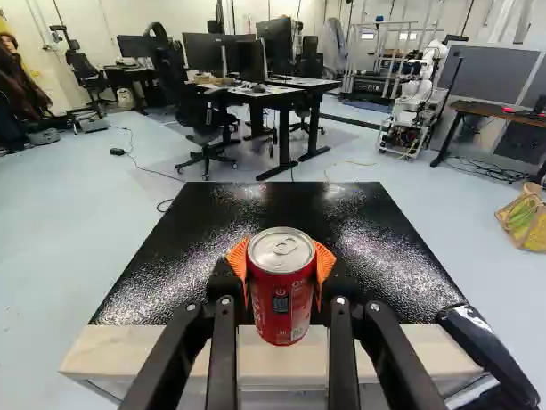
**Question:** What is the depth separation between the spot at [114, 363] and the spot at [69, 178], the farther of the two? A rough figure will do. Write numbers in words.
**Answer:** seven feet

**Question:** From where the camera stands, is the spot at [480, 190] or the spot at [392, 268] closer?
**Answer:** the spot at [392, 268]

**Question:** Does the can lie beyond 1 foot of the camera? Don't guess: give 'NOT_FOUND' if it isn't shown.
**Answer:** nope

